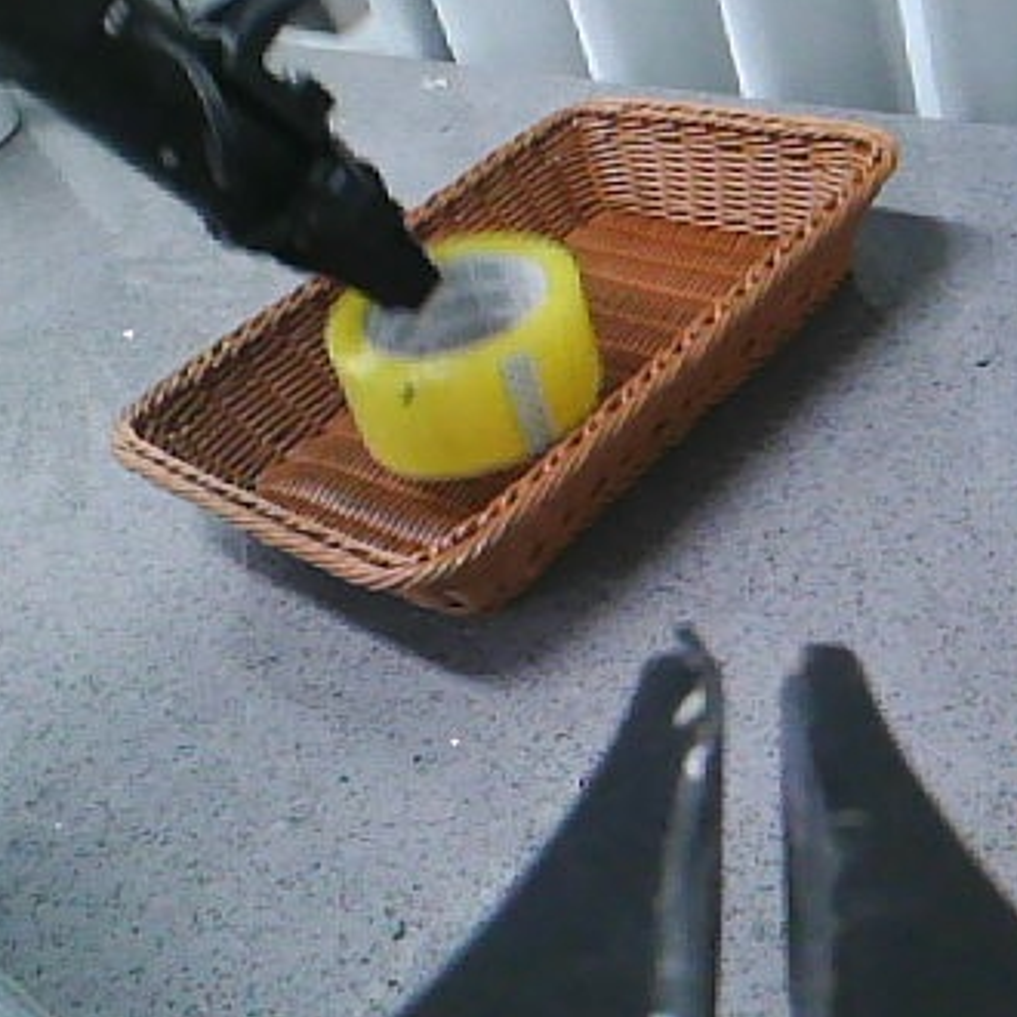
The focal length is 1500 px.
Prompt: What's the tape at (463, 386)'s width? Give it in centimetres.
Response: 10.7 cm

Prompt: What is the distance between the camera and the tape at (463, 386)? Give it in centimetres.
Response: 61.8 cm

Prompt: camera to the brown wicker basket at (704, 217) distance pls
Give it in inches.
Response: 31.9 in

